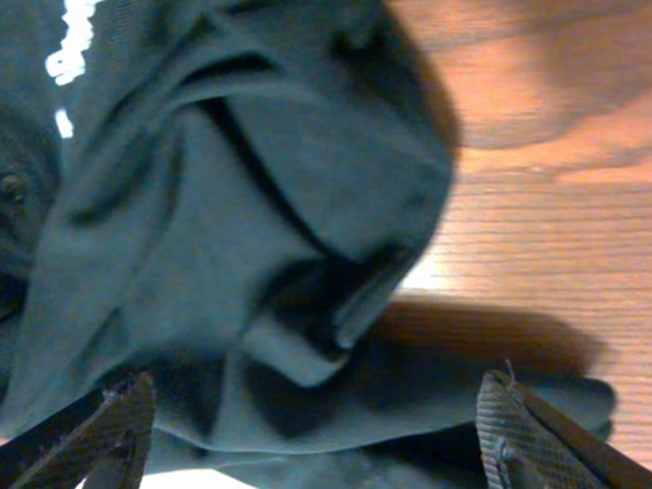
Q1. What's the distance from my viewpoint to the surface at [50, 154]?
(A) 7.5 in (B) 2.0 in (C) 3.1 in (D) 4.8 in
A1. A

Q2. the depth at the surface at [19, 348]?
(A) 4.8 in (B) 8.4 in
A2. B

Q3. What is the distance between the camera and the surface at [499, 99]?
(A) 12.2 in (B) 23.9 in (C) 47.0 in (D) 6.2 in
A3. D

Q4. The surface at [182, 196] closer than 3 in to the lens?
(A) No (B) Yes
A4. A

